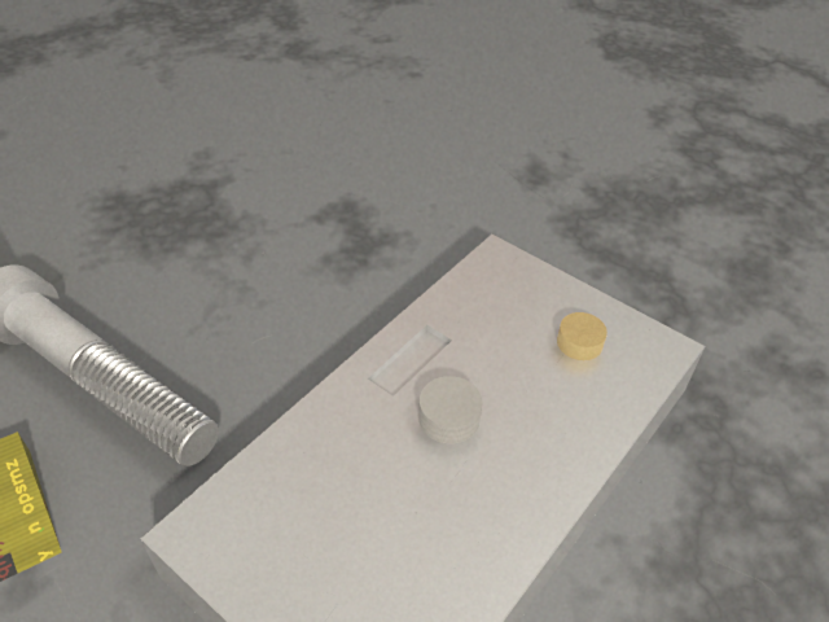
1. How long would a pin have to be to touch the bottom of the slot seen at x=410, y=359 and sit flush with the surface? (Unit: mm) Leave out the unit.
3
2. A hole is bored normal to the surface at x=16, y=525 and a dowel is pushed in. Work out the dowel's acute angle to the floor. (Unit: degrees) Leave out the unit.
75
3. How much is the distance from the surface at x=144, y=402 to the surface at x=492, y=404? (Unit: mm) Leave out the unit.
130
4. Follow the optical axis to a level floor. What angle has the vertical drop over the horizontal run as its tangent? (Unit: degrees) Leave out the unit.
47
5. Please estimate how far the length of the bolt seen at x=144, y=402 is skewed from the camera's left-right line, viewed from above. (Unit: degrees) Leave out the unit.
37
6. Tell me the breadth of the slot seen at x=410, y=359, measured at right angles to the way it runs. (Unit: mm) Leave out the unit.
13
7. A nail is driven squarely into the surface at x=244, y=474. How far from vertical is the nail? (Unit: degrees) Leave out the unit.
0
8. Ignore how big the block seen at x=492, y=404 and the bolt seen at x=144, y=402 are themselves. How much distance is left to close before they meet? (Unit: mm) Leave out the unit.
21
